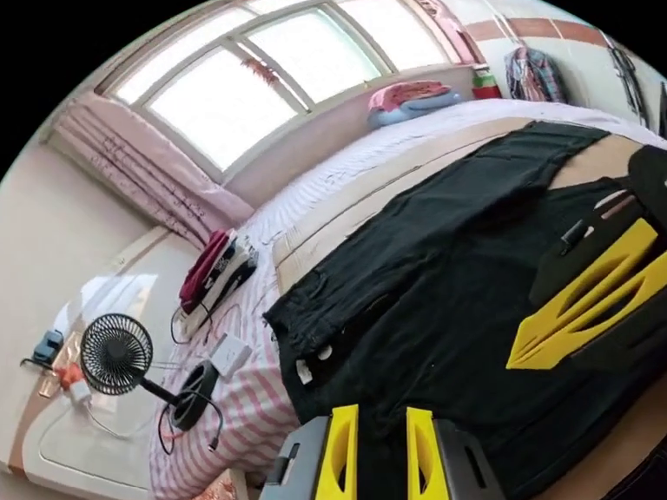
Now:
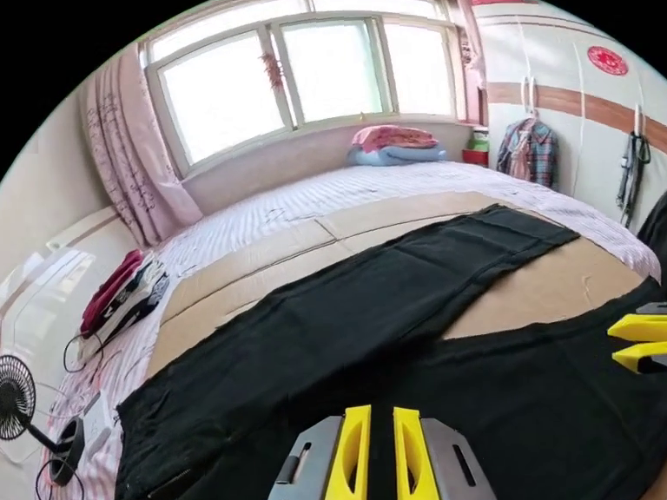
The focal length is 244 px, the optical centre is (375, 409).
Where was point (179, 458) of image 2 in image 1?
[374, 290]
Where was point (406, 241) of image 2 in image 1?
[483, 151]
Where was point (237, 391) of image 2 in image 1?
[412, 240]
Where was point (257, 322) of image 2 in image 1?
[394, 215]
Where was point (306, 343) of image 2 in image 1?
[454, 206]
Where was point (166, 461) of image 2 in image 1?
[357, 299]
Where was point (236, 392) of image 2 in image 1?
[412, 241]
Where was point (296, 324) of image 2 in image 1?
[435, 203]
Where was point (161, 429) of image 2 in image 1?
[331, 298]
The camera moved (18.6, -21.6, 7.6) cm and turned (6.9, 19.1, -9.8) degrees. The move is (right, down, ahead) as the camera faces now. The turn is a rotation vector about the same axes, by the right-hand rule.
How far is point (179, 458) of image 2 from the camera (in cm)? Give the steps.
Match in image 1: (374, 290)
Lens distortion: too large to triangulate
Depth ~ 27.6 cm
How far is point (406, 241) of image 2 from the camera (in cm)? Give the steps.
Match in image 1: (483, 151)
Lens distortion: too large to triangulate
Depth ~ 53.2 cm
